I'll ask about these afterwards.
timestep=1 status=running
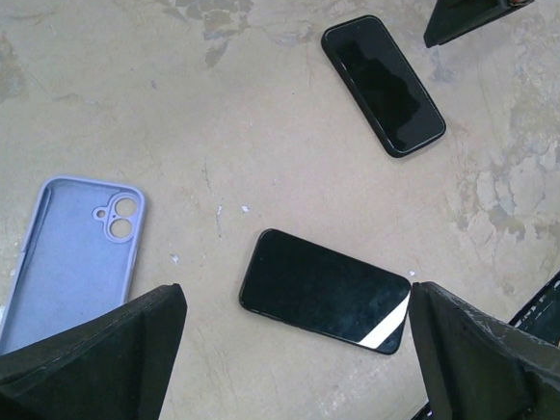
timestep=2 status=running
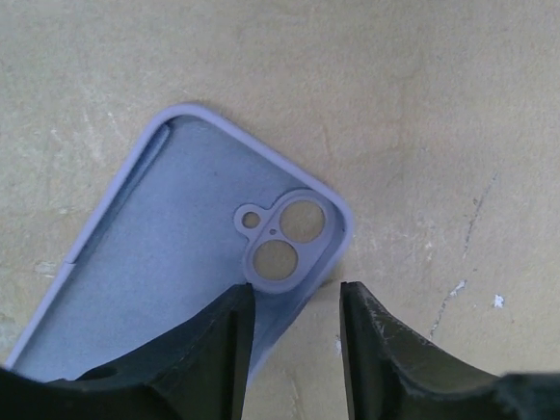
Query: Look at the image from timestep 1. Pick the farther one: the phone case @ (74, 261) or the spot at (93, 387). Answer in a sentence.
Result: It's the phone case @ (74, 261).
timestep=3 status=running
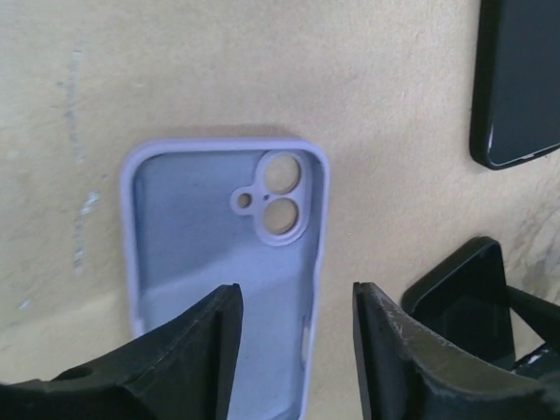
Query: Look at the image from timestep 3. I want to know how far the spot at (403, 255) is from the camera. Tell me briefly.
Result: Roughly 214 mm from the viewpoint.
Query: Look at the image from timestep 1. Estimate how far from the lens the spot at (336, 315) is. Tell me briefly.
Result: Approximately 343 mm.
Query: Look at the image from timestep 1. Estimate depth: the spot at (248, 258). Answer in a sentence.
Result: It's about 350 mm away.
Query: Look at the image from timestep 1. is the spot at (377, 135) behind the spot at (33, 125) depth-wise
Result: Yes
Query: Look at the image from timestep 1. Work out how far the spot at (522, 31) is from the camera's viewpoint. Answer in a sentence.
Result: Its depth is about 491 mm.
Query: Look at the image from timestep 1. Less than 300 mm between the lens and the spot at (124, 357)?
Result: Yes
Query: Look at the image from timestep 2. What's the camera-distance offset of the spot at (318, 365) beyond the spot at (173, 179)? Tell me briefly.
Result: Around 29 mm deeper.
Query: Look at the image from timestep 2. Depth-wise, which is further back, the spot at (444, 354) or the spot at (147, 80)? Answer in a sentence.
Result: The spot at (147, 80) is deeper.
